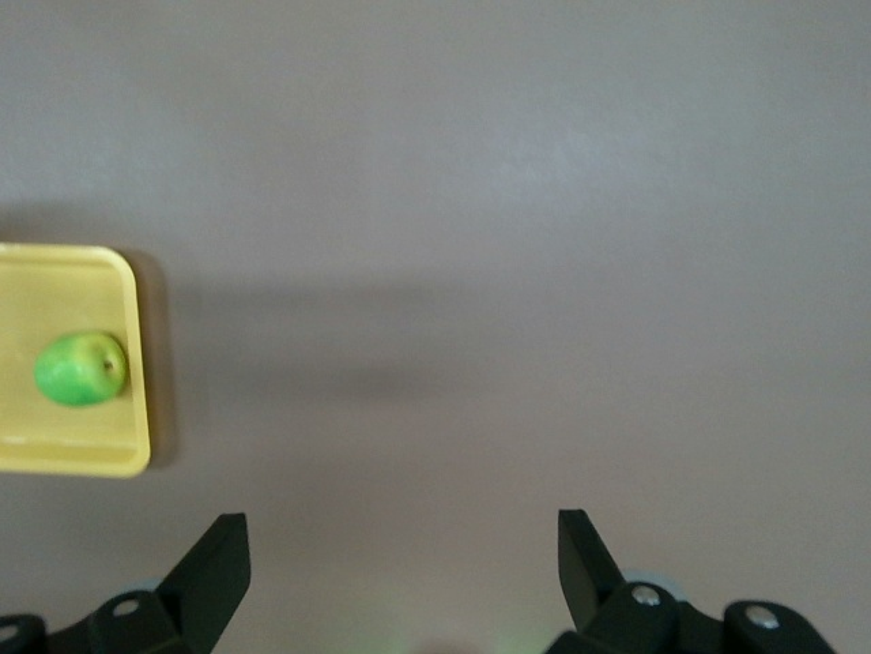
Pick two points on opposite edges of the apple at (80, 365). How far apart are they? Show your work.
Physical size ≈ 7.6 cm
Edges: (80, 333), (80, 405)
Apparent size = 405 - 333 = 72 px
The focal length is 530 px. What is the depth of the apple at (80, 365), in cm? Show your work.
Depth = focal length × physical size / apparent size = 530 × 7.6 / 72 = 55.9 cm
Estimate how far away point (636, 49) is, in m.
0.510
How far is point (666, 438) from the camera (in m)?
0.594
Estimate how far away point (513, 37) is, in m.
0.515
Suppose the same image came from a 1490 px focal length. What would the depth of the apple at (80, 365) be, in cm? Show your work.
Depth = focal length × physical size / apparent size = 1490 × 7.6 / 72 = 157.3 cm
